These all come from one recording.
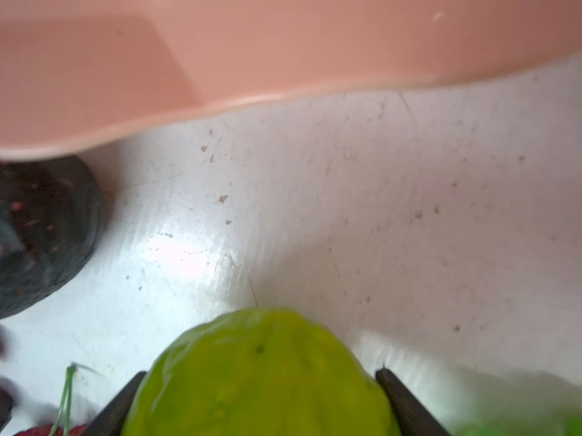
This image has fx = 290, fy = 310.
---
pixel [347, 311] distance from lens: 0.120 metres.
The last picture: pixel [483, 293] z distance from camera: 0.113 metres.
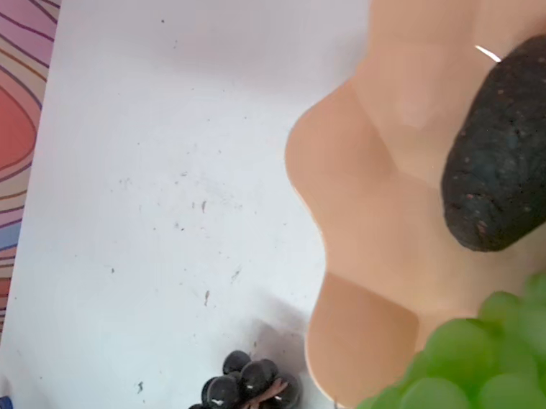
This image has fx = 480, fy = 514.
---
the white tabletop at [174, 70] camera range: 0.413 metres.
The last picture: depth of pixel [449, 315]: 0.225 metres.
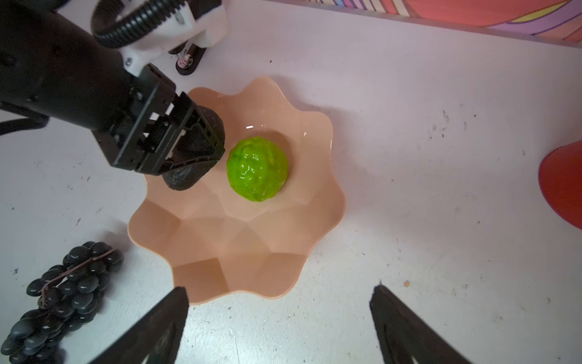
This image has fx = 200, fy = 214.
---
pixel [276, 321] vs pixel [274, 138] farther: Pixel [274, 138].
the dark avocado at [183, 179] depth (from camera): 0.227 metres.
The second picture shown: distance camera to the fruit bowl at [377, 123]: 0.234 metres.
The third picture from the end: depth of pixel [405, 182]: 0.107 metres.
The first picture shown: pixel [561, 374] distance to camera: 0.115 metres.
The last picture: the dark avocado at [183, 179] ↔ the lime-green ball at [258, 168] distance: 0.084 metres.
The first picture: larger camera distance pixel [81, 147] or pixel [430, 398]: Pixel [430, 398].
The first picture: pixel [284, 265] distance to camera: 0.119 metres.
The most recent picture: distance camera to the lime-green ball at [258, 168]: 0.222 metres.
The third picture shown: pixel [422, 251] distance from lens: 0.250 metres.
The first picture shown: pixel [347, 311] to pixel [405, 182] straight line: 0.053 metres.
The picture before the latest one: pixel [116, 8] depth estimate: 0.482 metres.
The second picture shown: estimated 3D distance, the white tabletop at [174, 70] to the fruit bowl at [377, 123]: 0.233 metres.
